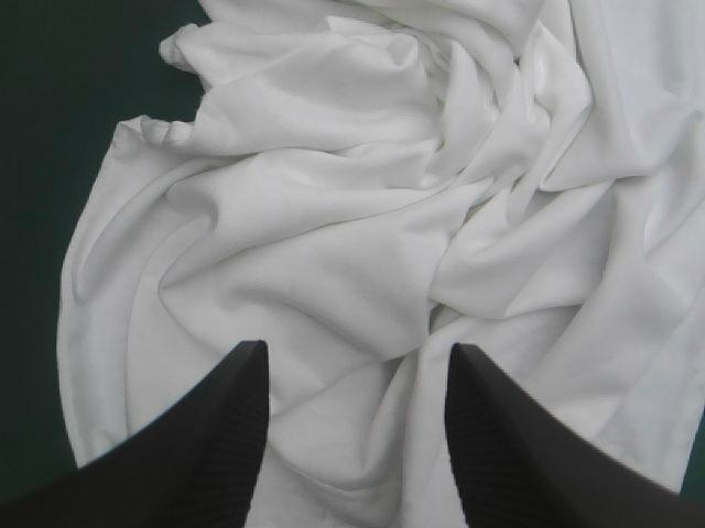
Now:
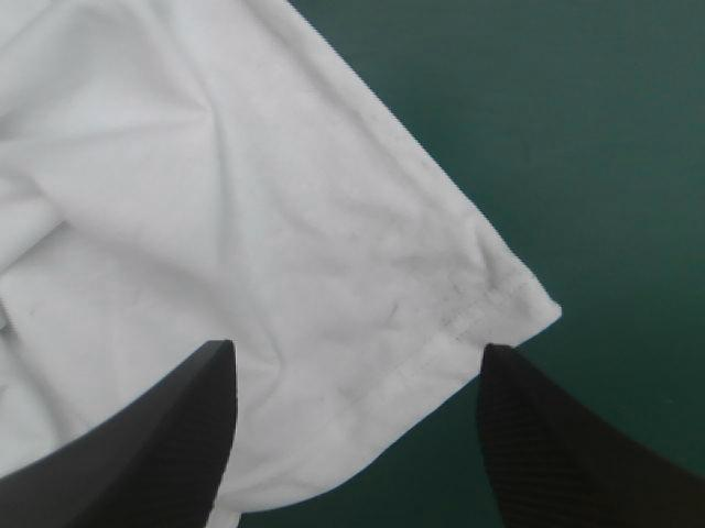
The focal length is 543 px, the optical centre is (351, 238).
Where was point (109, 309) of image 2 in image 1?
hidden
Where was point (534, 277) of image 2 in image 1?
hidden
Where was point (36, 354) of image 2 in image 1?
hidden
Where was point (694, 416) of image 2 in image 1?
out of view
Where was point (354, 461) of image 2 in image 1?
out of view
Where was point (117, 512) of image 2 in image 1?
on the gripper
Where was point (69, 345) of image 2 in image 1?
hidden
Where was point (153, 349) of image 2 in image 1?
hidden
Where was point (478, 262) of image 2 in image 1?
hidden
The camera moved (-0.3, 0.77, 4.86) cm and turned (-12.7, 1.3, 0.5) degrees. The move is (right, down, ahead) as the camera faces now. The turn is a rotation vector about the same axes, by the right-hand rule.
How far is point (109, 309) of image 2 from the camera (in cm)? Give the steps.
In image 1: hidden, so can't triangulate
Estimated depth ~ 21.4 cm
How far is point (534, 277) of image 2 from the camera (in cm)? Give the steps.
In image 1: hidden, so can't triangulate
Estimated depth ~ 19.5 cm
